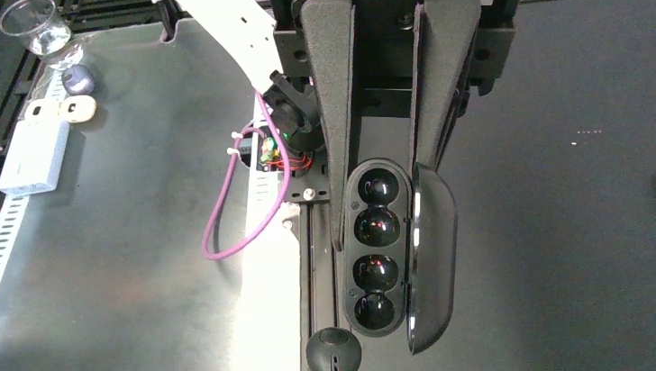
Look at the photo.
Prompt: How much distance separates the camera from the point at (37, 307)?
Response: About 49.1 cm.

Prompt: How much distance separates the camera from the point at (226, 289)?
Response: About 47.4 cm.

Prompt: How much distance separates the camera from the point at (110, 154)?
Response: About 59.0 cm.

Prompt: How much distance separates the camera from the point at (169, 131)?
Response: About 59.7 cm.

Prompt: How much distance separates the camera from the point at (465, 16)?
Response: About 14.4 cm.

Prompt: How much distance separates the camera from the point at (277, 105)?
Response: About 44.1 cm.

